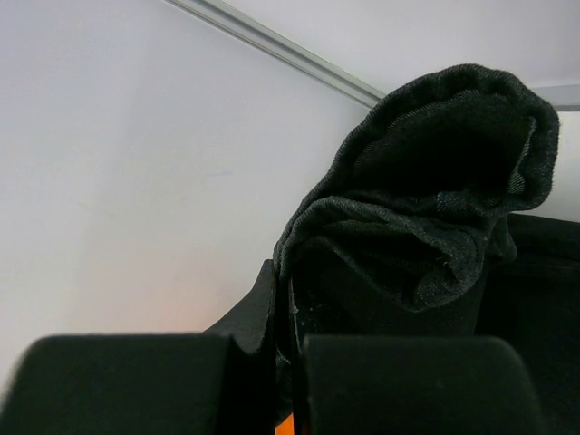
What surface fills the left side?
A smooth, pale grey surface
Quick one: the point located at <426, 227> nearer the lens than the spot at <285, 91>? Answer yes or no.
Yes.
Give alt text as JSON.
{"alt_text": "Dark bunched fabric at a robot gripper, in front of a smooth pale grey surface"}
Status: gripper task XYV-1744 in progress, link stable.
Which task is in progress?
The task in progress is XYV-1744.
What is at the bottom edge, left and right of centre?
Those are the two dark, blurry fingers of the gripper.
